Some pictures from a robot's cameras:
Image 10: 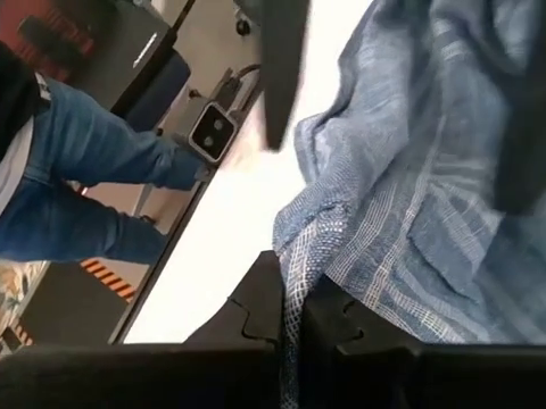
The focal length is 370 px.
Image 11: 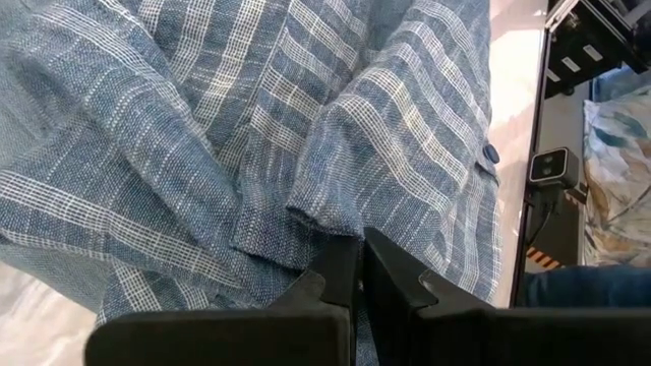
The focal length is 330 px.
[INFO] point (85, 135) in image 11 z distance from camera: 107mm
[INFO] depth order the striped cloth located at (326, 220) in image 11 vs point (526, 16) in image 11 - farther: point (526, 16) in image 11
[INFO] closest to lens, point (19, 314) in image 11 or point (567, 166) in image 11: point (19, 314) in image 11
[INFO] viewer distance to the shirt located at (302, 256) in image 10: 91mm
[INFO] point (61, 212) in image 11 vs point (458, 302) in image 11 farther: point (61, 212) in image 11
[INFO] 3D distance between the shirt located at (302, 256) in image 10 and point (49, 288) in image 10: 2082mm
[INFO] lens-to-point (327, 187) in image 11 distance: 96mm
